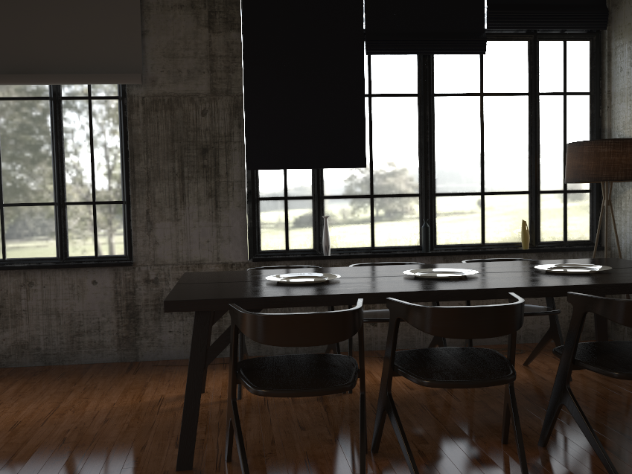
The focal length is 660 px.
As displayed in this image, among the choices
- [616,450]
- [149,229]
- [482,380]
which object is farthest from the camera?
[149,229]

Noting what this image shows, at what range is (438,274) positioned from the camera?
4817 millimetres

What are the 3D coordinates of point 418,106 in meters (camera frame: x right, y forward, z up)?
(1.07, 6.89, 1.36)

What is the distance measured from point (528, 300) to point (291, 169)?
2.86 metres

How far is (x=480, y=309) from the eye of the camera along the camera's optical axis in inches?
135

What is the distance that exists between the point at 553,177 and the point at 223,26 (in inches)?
149

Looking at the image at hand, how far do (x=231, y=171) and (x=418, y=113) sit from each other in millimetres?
2040

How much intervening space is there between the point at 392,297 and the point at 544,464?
4.23ft

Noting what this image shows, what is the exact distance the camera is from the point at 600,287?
4.10 metres

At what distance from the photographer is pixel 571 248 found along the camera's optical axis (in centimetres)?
700

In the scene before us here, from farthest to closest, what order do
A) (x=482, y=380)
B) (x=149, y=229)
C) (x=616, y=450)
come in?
(x=149, y=229) → (x=616, y=450) → (x=482, y=380)

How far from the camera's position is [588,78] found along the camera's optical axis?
23.3 ft

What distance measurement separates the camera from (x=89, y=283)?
21.2 ft

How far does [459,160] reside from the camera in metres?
6.97

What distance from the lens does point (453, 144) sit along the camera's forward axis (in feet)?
22.8

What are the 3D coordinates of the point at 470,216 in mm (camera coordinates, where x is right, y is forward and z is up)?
(1634, 7012, 212)

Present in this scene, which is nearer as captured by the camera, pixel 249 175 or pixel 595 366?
pixel 595 366

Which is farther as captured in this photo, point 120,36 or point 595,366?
point 120,36

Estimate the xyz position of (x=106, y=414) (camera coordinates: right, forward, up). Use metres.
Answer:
(-1.57, 4.90, -1.33)

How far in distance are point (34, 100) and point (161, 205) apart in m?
1.60

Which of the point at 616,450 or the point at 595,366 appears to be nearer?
the point at 595,366

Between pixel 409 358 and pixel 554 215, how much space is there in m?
3.86

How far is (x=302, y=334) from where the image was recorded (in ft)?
10.9
